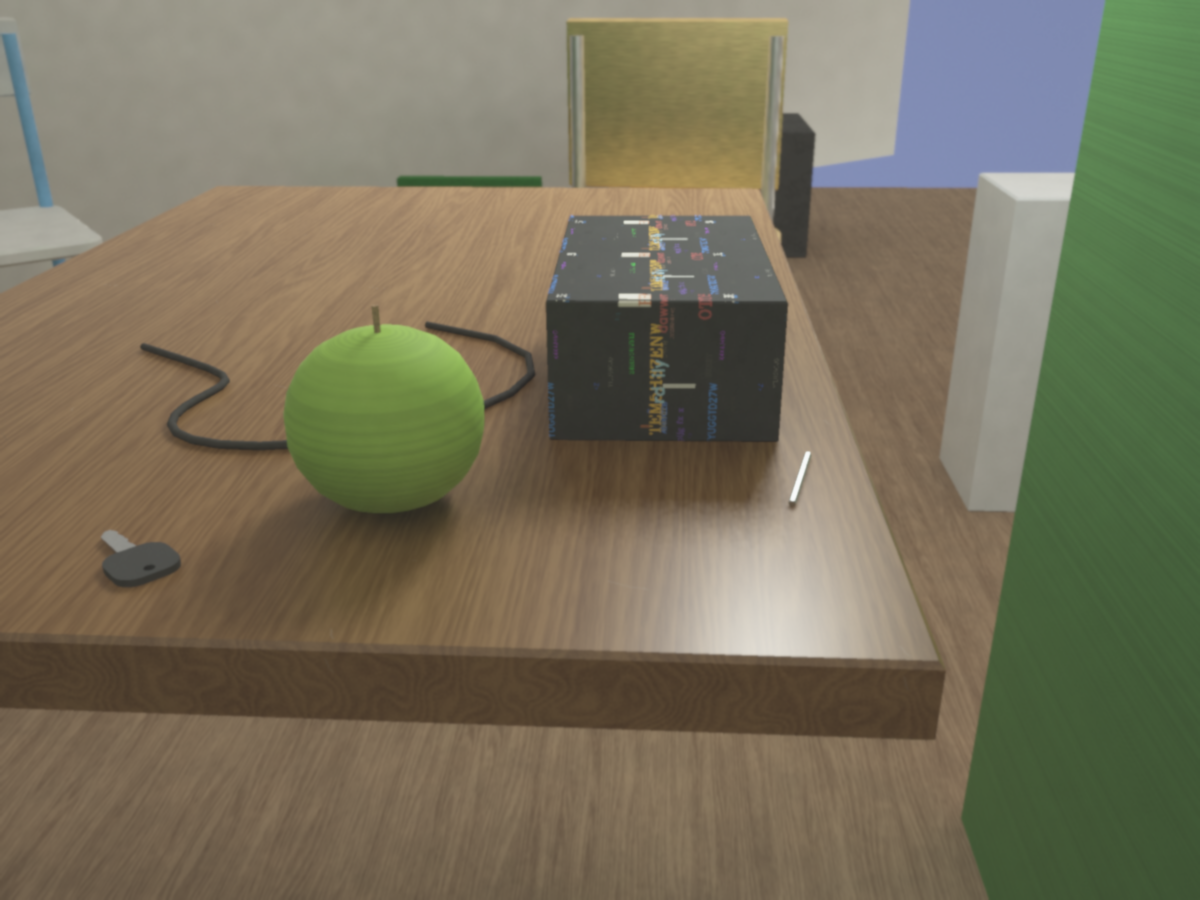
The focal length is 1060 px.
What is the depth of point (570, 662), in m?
0.325
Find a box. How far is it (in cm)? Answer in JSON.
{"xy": [664, 331], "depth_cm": 44.5}
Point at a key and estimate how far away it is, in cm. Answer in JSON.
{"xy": [137, 561], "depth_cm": 37.0}
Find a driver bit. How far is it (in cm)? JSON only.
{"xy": [799, 479], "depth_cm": 42.5}
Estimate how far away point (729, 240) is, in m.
0.534
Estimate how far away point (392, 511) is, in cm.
39.2
